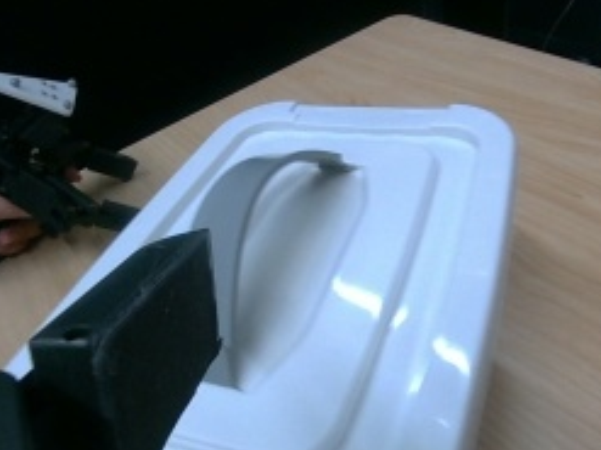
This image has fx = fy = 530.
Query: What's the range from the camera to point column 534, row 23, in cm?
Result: 153.5
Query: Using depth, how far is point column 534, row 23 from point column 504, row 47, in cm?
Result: 112.9
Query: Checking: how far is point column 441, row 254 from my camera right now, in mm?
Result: 205
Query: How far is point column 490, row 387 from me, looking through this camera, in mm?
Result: 293
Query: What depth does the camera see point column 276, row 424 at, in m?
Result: 0.168
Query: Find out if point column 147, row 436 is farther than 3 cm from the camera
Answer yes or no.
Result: Yes
